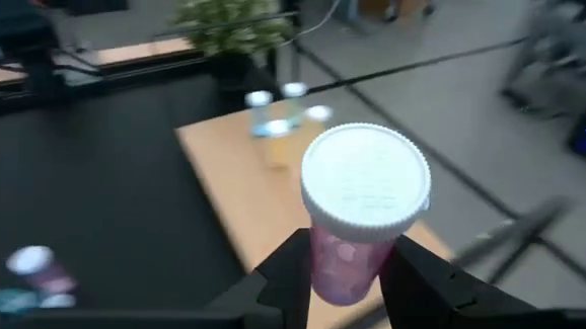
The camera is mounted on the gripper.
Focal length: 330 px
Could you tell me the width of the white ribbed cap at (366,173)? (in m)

About 0.026 m across.

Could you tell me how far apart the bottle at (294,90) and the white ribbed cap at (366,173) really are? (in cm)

43.4 cm

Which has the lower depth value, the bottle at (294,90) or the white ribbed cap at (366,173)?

The white ribbed cap, I think.

